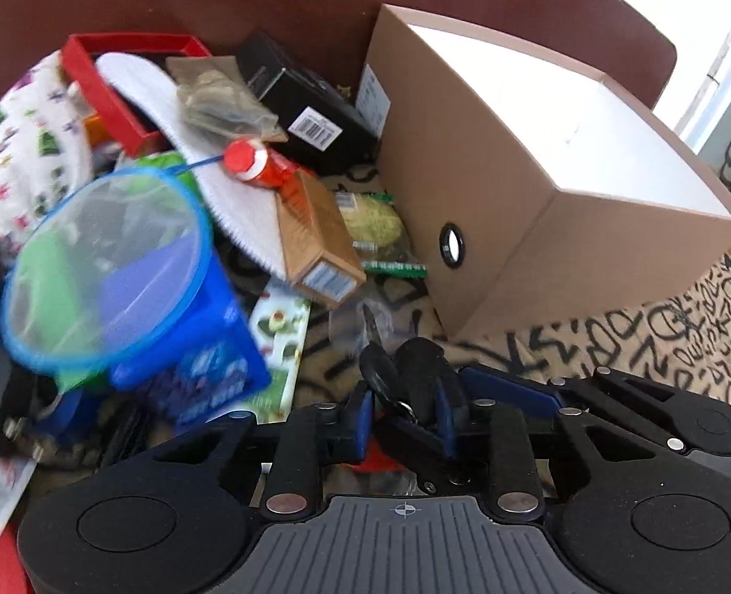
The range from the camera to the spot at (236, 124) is 185mm.
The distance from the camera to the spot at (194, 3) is 234mm.
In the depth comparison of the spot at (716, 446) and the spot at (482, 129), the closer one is the spot at (716, 446).
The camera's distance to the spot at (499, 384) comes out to 157mm.
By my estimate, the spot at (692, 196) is 284mm from the camera.
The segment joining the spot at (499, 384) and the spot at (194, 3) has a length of 352mm.
